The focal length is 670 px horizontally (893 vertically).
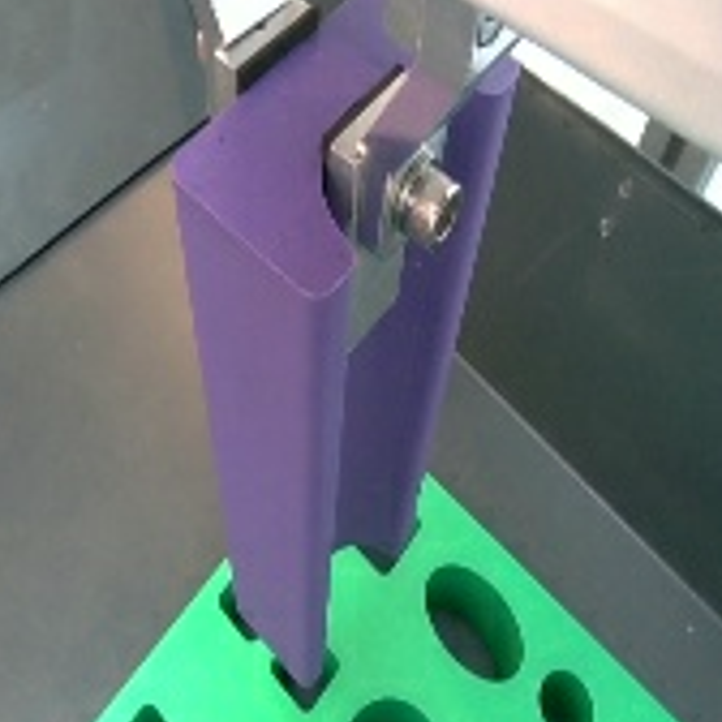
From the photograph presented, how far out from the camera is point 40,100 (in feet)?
1.621

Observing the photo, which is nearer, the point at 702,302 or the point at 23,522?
the point at 702,302

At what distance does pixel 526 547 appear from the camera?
0.436 metres

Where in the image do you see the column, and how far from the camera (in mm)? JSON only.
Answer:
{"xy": [298, 371], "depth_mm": 121}

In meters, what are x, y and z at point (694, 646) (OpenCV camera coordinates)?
(0.197, 0.128, 0.418)

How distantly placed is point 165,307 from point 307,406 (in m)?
0.393

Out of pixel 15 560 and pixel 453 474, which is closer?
pixel 15 560

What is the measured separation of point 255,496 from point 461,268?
64 mm

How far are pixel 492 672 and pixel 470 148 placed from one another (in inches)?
12.15

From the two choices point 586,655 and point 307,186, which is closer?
point 307,186

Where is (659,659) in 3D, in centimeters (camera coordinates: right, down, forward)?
(17.5, 13.3, 41.2)

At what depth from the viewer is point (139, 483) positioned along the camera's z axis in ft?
1.404

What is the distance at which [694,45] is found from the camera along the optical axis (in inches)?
2.70

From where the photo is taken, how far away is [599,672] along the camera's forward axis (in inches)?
13.96

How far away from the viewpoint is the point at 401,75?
127 millimetres

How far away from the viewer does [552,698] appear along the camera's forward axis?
0.370 meters

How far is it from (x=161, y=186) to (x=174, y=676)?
325mm

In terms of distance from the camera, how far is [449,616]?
40.5cm
